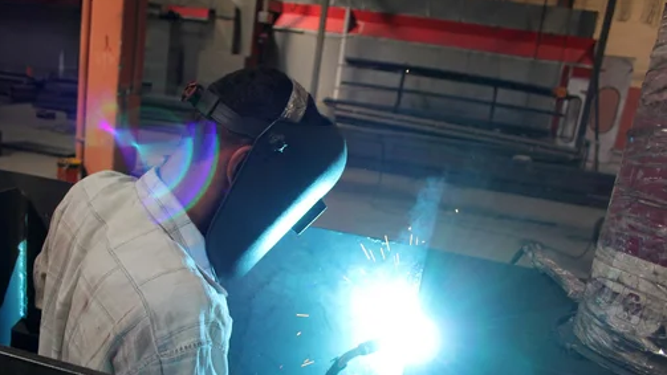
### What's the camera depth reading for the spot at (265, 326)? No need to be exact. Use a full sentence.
The z-distance from the camera to the spot at (265, 326) is 2.0 m.

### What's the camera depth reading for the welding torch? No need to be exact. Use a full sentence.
The z-distance from the camera to the welding torch is 1.4 m.

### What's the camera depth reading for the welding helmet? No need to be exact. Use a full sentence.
The z-distance from the camera to the welding helmet is 1.2 m.

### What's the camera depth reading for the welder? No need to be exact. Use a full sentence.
The z-distance from the camera to the welder is 1.2 m.

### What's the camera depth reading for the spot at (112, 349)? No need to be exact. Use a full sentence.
The z-distance from the camera to the spot at (112, 349) is 1.1 m.

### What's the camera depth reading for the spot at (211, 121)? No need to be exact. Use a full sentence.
The z-distance from the camera to the spot at (211, 121) is 1.2 m.

